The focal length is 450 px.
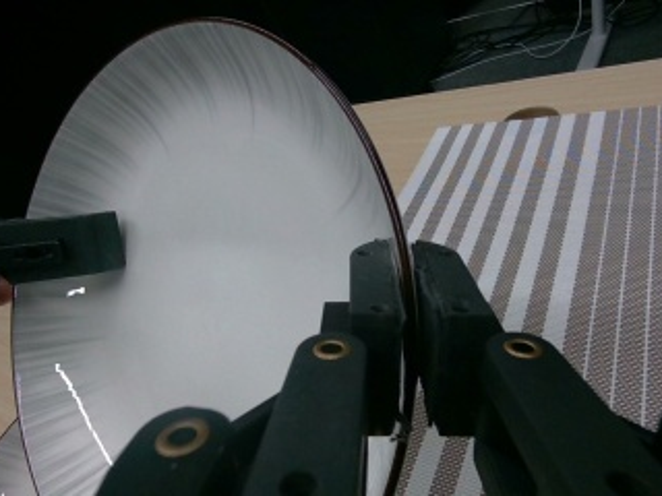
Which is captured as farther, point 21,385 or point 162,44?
point 21,385

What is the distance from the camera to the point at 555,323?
24.2 cm

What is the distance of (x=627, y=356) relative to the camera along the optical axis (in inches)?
8.39

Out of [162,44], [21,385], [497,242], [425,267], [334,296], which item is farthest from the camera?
[497,242]

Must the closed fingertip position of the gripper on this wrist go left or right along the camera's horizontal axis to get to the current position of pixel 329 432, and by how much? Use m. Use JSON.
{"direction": "left", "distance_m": 0.017}

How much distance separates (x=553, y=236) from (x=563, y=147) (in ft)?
0.34

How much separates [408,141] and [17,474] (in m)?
0.42

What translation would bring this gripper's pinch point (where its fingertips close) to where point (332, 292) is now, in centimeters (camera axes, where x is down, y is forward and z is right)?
(0.7, 2.0, -1.6)

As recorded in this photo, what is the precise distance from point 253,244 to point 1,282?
120 mm

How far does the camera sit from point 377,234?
0.11 m

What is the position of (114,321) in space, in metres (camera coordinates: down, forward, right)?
(0.031, 0.195, -0.090)

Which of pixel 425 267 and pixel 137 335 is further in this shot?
pixel 137 335

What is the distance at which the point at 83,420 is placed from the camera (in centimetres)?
18.5

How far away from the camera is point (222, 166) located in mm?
167

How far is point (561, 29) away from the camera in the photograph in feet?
6.11

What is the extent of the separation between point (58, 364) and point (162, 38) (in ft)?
0.46

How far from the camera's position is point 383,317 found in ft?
0.24

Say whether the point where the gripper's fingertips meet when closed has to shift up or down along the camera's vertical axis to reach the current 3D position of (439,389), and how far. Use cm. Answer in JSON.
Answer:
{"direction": "down", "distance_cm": 1.7}

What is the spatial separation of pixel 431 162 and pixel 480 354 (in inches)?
13.96

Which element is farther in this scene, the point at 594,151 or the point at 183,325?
the point at 594,151

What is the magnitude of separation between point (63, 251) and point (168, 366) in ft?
0.20

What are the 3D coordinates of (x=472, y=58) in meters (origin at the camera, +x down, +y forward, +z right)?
(-0.861, 1.997, 0.646)

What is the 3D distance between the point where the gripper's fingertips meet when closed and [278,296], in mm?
56

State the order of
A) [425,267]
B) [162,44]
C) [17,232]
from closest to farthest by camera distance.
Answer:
[425,267] < [162,44] < [17,232]

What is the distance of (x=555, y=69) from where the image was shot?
165.6 centimetres

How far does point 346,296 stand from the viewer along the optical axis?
12.6cm

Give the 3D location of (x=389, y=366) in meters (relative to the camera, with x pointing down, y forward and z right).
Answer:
(0.020, 0.074, 0.010)
